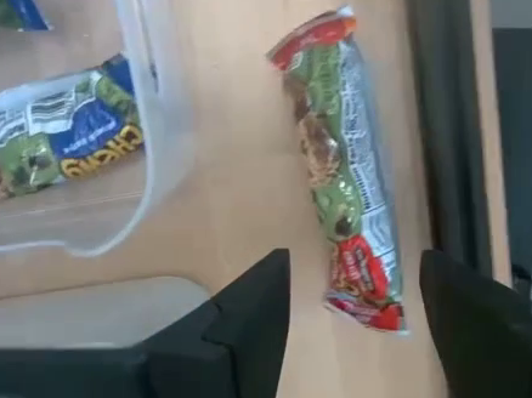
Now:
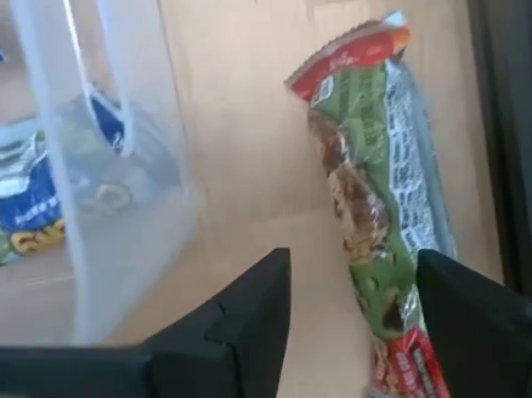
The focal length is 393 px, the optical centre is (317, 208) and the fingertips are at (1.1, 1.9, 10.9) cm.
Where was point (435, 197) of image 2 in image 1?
[377, 144]
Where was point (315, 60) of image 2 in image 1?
[289, 39]
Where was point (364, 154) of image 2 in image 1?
[324, 107]
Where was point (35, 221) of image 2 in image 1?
[79, 151]
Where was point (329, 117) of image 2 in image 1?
[299, 81]
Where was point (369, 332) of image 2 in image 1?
[324, 238]
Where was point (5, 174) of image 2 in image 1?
[53, 116]
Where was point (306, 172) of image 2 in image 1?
[281, 121]
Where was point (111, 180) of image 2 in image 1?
[131, 122]
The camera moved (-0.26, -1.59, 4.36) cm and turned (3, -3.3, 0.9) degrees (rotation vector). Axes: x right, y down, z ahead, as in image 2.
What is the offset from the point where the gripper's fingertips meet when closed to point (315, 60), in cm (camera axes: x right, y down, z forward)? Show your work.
Match in image 1: (289, 39)
Lens distortion: small
With the camera's turn undone = (289, 39) rotated by (-3, 3.3, -0.9) degrees = (310, 64)
Shift in x = 310 - 315 = -5 px, too small to triangulate
Depth by eye ≈ 11.7 cm
Right of the camera = (x - centre x) * depth / focal length = (315 - 317) * 11.7 / 393 = -0.1 cm
Down from the camera = (y - centre y) * depth / focal length = (60 - 208) * 11.7 / 393 = -4.4 cm
From the fingertips = (right, down, depth) - fingertips = (-0.1, -4.4, 11.7) - (1.1, 1.9, 10.9) = (-1.2, -6.3, 0.8) cm
Is that point where the fingertips would close? no
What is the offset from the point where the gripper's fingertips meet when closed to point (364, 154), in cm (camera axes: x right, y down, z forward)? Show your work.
Match in image 1: (324, 107)
Lens distortion: small
With the camera's turn undone = (324, 107) rotated by (-3, 3.3, -0.9) degrees = (345, 128)
Shift in y = 128 - 154 = -26 px
Pixels from centre = 128 - 208 = -80 px
Depth = (focal length * move down - pixels from centre * move ahead) / shift = (393 * (-1.59) - (-80) * 4.36) / (-26) = (-624.87 - (-348.8)) / (-26) = -276.07 / (-26) = 10.6 cm
Right of the camera = (x - centre x) * depth / focal length = (364 - 317) * 10.6 / 393 = 1.3 cm
Down from the camera = (y - centre y) * depth / focal length = (154 - 208) * 10.6 / 393 = -1.5 cm
From the fingertips = (right, down, depth) - fingertips = (1.3, -1.5, 10.6) - (1.1, 1.9, 10.9) = (0.2, -3.4, -0.3) cm
Is that point where the fingertips would close? no
